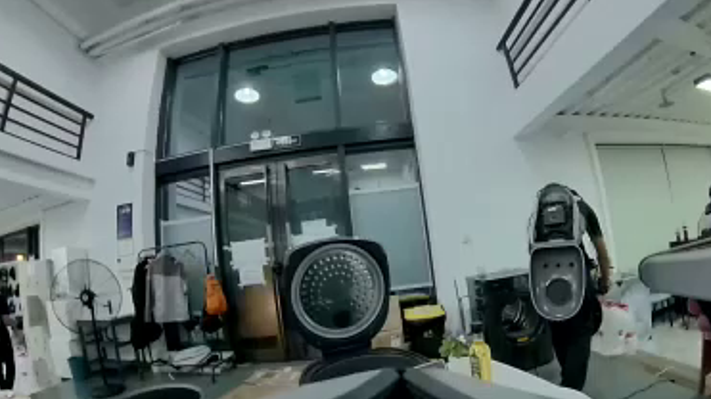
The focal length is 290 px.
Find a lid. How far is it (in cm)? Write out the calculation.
Location: (338, 294)
Edge pixels: (285, 304), (389, 290)
Span in pixels = √((389 − 285)² + (304 − 290)²) = 105 px
True span ≈ 25.5 cm
Distance from the camera = focal length × true span ÷ span in pixels = 290 × 25.5 ÷ 105 = 70.4 cm
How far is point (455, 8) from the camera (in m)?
3.344
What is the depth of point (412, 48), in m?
3.271
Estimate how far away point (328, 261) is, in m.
0.670
